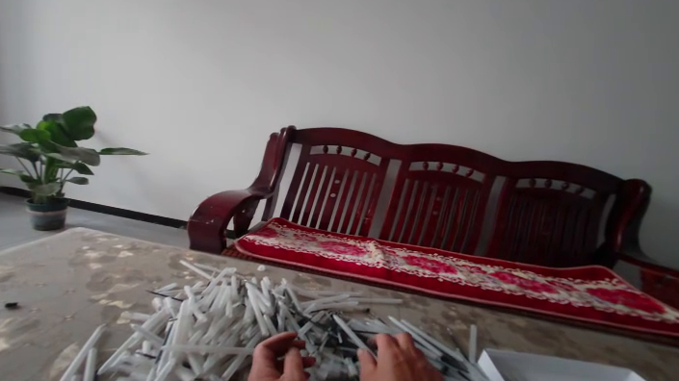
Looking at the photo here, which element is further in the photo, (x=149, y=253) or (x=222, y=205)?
(x=222, y=205)

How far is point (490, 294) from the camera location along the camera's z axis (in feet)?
3.305

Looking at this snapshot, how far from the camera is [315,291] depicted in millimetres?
623

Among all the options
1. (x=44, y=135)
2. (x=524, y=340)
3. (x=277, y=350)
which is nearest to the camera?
(x=277, y=350)

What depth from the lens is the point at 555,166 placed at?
4.961 feet

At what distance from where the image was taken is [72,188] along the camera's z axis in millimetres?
1536

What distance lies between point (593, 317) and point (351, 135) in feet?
4.147

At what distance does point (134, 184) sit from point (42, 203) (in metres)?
0.461

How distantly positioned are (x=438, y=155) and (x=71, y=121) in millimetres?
1875

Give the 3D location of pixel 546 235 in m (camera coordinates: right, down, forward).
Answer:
(0.986, 0.283, 1.507)

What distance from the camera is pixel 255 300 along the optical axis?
0.496 m

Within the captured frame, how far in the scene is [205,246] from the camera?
3.164 feet

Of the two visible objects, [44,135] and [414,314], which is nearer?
[414,314]

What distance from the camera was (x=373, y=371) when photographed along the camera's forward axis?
1.170ft

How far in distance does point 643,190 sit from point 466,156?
2.529 feet

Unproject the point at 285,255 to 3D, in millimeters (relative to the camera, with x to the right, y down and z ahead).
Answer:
(-184, 289, 1011)

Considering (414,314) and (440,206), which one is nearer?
(414,314)

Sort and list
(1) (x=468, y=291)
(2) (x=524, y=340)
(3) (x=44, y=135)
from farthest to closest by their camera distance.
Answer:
(3) (x=44, y=135) → (1) (x=468, y=291) → (2) (x=524, y=340)

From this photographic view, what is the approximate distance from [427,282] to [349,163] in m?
0.790

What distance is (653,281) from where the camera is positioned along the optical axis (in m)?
1.238

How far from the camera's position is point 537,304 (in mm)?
1005

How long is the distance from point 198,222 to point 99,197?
3.579ft

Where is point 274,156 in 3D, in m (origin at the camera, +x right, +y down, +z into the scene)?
(-0.323, -0.223, 1.467)
